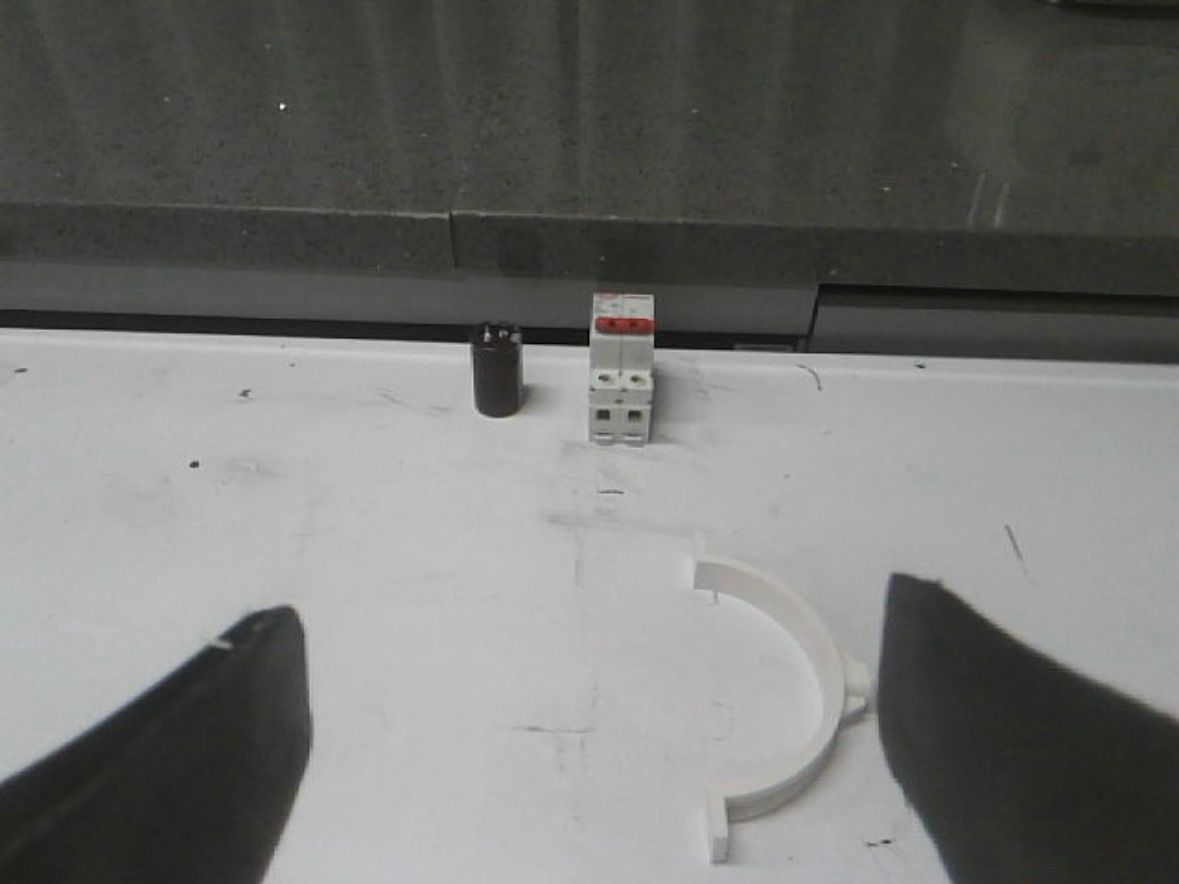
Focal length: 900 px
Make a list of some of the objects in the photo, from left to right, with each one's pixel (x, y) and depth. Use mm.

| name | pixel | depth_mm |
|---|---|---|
| black cylinder | [496, 347] | 512 |
| white circuit breaker | [621, 328] | 490 |
| white curved plastic bracket | [842, 682] | 386 |

